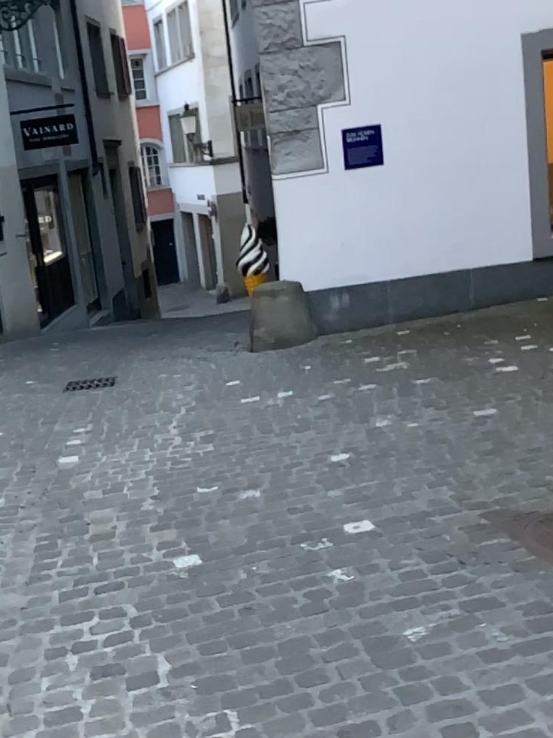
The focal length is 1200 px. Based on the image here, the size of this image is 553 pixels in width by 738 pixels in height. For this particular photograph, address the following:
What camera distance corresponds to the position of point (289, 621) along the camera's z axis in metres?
3.33

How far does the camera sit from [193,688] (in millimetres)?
3000

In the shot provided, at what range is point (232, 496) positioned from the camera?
4.66 metres

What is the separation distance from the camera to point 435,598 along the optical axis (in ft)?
10.9

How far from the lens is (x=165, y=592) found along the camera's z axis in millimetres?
3705
